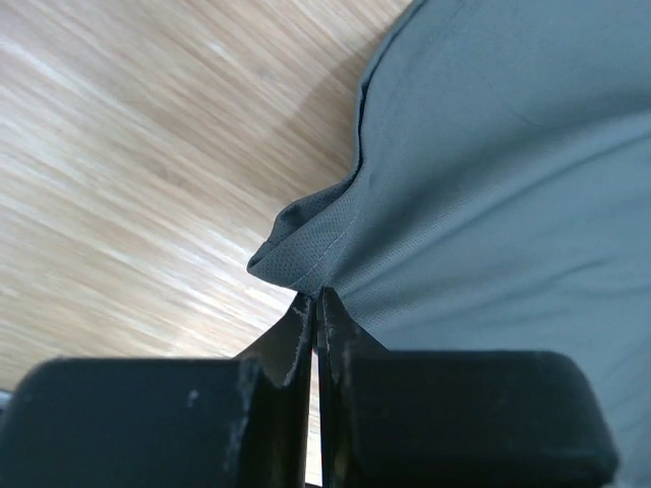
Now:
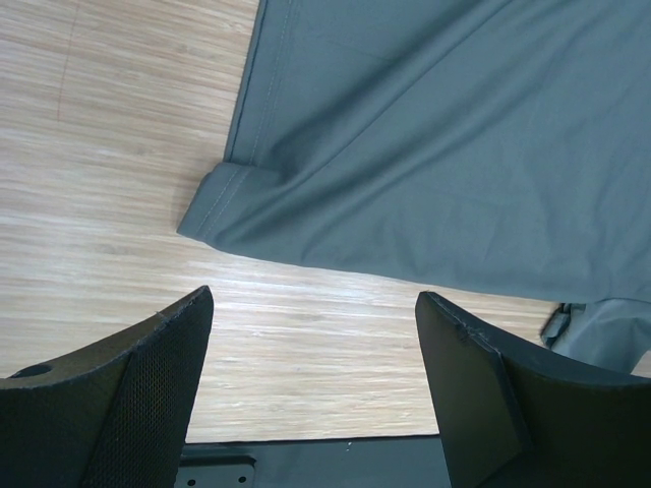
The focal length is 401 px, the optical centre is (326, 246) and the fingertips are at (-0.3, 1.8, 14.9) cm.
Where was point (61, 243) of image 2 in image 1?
[105, 135]
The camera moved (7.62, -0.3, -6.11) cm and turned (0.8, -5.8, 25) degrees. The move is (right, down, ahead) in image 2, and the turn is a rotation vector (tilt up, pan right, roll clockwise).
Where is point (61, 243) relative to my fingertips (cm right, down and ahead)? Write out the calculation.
Match in image 1: (105, 135)
Lens distortion: small
With the camera's turn undone = (105, 135) rotated by (-0.8, 5.8, -25) degrees = (132, 236)
Disparity in x = 132 − 61 = 71 px
Pixels from centre = 132 − 326 = -194 px
Depth = (focal length × move right − pixels from centre × move ahead) / disparity = (401 × 7.62 − (-194) × (-6.11)) / 71 = (3055.62 − 1185.34) / 71 = 1870.28 / 71 = 26.3 cm
Right of the camera ≈ -17.6 cm
Down from the camera ≈ -0.2 cm
Offset = (right, down, depth) − fingertips = (-17.6, -0.2, 26.3) − (-0.3, 1.8, 14.9) = (-17.3, -2.0, 11.4) cm
Is that point where the fingertips would close? no
